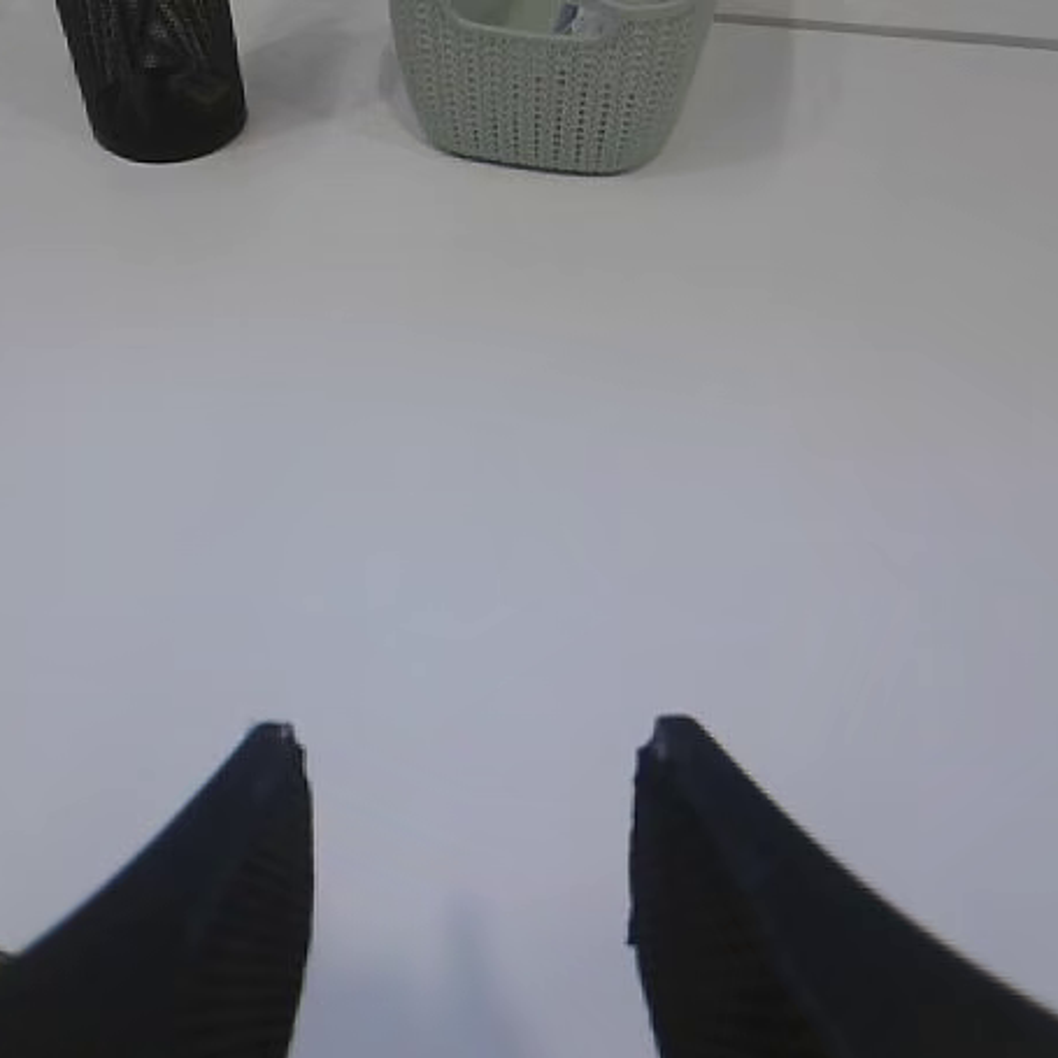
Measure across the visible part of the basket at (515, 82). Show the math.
True size ≈ 13.5 cm
Edge pixels: (408, 87), (687, 87)
Size in pixels = 687 - 408 = 279 px
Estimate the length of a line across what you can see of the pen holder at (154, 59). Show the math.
True size ≈ 7.7 cm
Edge pixels: (80, 81), (240, 81)
Size in pixels = 240 - 80 = 160 px
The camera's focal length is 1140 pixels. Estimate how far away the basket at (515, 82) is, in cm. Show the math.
Depth = focal length * true size / size in pixels = 1140 * 13.5 / 279 = 55.2 cm
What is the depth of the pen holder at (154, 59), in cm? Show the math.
Depth = focal length * true size / size in pixels = 1140 * 7.7 / 160 = 54.9 cm
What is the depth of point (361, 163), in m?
0.570
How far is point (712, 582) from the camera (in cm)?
40.9
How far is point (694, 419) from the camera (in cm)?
46.0
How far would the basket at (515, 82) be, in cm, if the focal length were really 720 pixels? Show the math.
Depth = focal length * true size / size in pixels = 720 * 13.5 / 279 = 34.8 cm
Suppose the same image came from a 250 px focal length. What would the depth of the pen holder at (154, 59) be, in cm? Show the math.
Depth = focal length * true size / size in pixels = 250 * 7.7 / 160 = 12.0 cm
